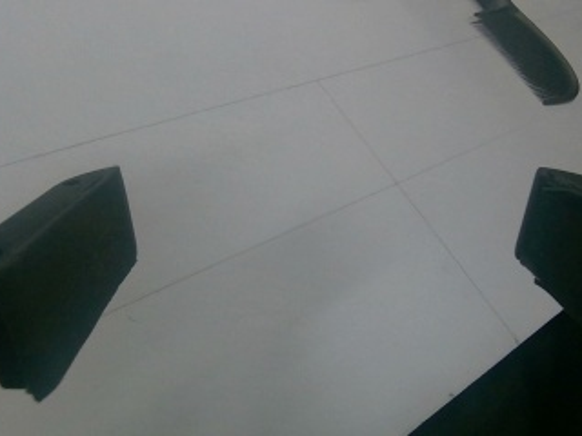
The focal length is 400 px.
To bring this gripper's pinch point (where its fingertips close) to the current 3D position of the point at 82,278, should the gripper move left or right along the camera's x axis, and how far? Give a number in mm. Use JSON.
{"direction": "left", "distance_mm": 45}

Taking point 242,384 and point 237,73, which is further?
point 237,73

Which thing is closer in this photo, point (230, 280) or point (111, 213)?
point (111, 213)

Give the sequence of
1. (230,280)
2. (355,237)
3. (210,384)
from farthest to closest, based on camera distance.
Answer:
(355,237) > (230,280) > (210,384)

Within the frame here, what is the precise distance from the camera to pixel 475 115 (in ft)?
0.93

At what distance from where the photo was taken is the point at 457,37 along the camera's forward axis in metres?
0.33

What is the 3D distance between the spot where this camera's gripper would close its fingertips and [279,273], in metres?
0.09

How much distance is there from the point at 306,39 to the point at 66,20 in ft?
0.52

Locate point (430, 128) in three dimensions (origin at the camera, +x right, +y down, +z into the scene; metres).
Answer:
(0.095, -0.062, 0.267)

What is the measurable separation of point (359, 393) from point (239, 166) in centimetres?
13.2

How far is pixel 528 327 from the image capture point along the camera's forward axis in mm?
206

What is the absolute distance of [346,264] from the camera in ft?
0.67

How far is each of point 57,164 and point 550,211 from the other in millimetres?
212

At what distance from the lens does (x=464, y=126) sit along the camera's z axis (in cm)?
27.4

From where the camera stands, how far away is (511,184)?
255 millimetres

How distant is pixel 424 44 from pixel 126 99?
23.1 cm

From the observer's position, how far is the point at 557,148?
0.925 feet

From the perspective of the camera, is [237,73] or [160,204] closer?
[160,204]

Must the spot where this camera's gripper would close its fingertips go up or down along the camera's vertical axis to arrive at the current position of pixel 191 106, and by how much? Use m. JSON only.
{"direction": "up", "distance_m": 0.063}

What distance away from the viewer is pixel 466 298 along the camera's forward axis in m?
0.21

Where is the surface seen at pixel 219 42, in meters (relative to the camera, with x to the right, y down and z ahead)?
(-0.049, -0.120, 0.270)

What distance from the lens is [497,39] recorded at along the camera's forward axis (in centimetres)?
33.7

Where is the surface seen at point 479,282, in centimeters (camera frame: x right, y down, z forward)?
(10.4, 3.5, 21.4)

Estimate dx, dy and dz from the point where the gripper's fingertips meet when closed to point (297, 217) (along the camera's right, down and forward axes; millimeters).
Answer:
(-4, 4, 105)

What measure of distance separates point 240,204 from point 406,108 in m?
0.14

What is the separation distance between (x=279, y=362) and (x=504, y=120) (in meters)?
0.24

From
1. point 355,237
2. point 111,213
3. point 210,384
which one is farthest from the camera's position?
point 355,237
